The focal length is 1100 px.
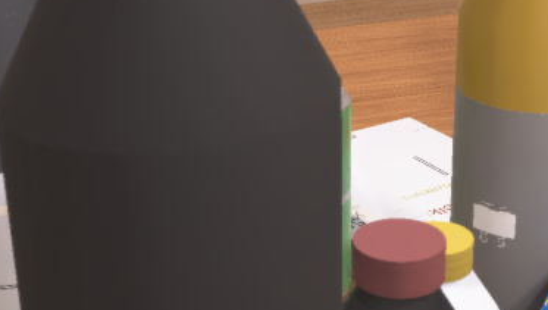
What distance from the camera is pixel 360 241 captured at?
35.2cm

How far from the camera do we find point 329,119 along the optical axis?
265 mm

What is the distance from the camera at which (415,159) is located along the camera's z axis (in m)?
0.749

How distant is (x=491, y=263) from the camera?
1.701 feet

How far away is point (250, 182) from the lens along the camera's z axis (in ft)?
0.818
